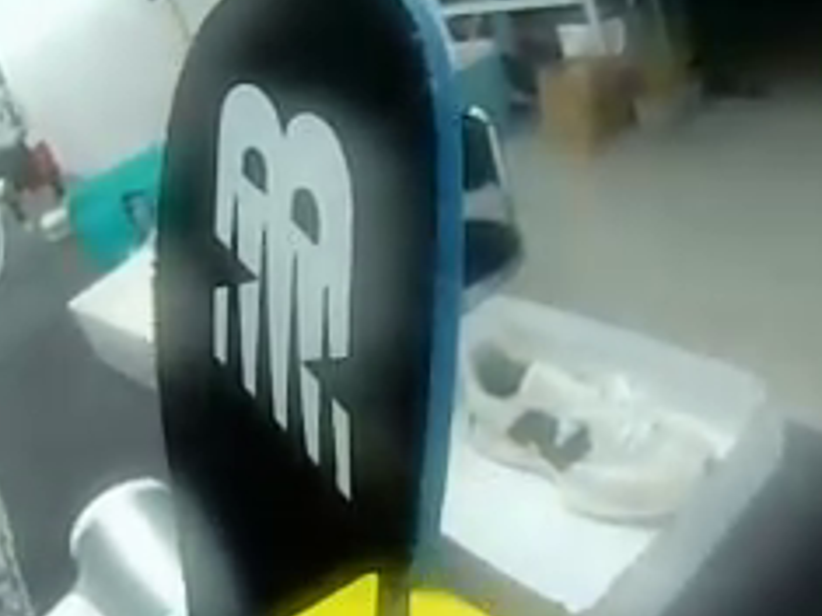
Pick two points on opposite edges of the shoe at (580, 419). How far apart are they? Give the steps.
Physical size ≈ 11.0 cm
Edge pixels: (545, 476), (606, 378)
Size in the image = sqrt((606 - 545)^2 + (476 - 378)^2) = 115 px
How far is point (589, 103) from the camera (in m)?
3.177
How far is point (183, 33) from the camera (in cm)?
429.8
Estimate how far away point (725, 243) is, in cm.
234.9
